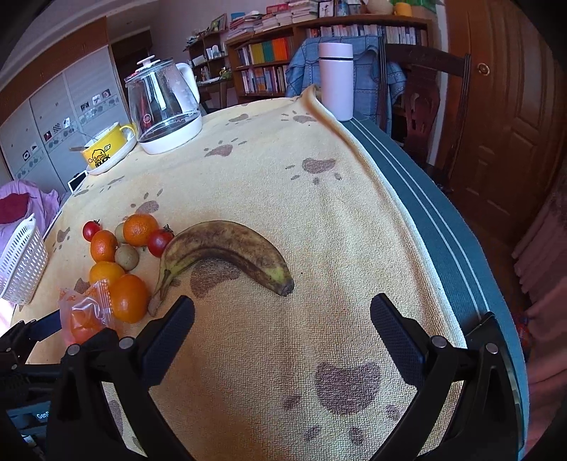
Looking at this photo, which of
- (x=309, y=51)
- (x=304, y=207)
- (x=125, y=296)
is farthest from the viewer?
(x=309, y=51)

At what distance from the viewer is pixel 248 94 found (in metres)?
1.599

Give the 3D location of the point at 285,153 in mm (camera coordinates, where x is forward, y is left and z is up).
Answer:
(287, -5, 111)

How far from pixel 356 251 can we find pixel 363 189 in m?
0.084

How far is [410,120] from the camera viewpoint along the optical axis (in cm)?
74.9

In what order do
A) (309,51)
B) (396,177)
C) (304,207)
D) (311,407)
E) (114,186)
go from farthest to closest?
(309,51), (114,186), (396,177), (304,207), (311,407)

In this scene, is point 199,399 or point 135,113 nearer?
point 199,399

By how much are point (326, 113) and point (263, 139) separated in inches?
5.17

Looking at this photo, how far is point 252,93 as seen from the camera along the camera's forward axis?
5.118 feet

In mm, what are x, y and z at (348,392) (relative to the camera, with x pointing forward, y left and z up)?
(100, -40, -94)

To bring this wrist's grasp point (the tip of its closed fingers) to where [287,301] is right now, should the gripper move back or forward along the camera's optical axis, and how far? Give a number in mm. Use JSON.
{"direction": "forward", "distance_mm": 20}

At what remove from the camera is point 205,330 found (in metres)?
0.140

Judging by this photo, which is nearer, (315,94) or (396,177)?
(396,177)

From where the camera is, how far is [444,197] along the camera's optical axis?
0.207 m

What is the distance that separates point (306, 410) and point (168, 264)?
0.152 meters

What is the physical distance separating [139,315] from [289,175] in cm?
21.5

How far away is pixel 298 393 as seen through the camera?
105 millimetres

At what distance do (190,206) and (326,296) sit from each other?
0.182 metres

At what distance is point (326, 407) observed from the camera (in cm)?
9.6

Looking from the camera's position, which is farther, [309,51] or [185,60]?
[185,60]

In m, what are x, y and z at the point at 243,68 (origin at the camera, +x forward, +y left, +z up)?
(1.454, 0.322, 1.409)

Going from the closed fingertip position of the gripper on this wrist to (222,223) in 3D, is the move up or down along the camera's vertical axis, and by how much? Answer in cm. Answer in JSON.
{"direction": "up", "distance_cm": 4.4}

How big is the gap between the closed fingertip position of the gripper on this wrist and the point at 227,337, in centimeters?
5.3

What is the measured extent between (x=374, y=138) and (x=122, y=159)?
1.839 ft

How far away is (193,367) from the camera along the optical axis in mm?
121

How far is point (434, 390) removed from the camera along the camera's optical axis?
0.039 m

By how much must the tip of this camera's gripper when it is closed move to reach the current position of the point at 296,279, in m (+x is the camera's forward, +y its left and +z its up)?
(0.031, -0.010, 0.002)
